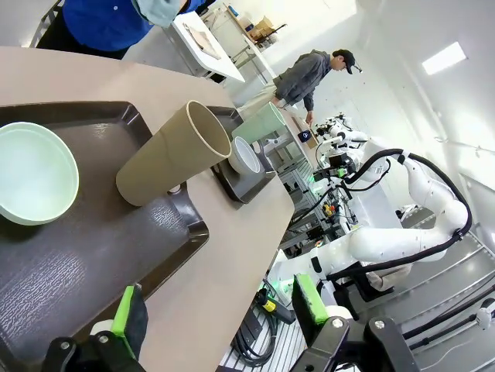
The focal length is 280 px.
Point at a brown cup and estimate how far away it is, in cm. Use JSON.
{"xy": [191, 142], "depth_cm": 31.8}
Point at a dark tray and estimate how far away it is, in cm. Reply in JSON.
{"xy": [67, 269], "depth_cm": 26.0}
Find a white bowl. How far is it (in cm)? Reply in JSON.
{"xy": [39, 167], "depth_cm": 27.5}
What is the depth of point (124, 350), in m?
0.087
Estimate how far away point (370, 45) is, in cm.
409.8
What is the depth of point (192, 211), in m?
0.483
